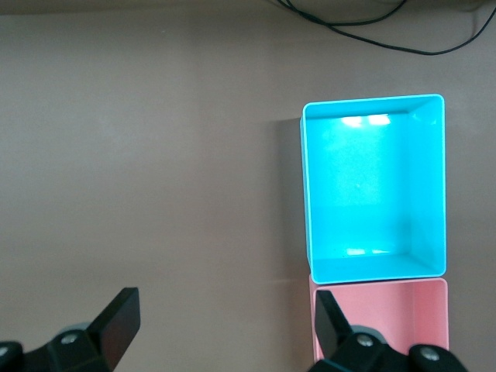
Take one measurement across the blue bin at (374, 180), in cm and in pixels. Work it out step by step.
Physical size ~ 32.3 cm
Edges: (371, 98), (380, 279)
Size in the image = sqrt((380 - 371)**2 + (279 - 98)**2) = 181 px
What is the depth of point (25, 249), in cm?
63.3
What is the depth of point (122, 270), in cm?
63.3
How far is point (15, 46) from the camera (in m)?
0.602
